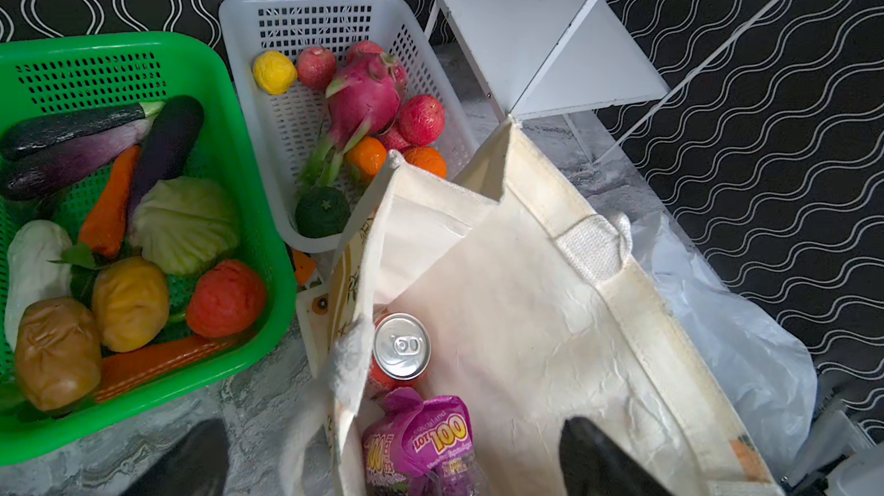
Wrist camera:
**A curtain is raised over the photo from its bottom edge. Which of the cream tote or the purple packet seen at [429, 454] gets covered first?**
The purple packet.

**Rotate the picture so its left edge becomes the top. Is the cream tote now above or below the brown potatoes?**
Below.

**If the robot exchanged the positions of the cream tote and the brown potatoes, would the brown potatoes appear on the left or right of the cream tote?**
Right.

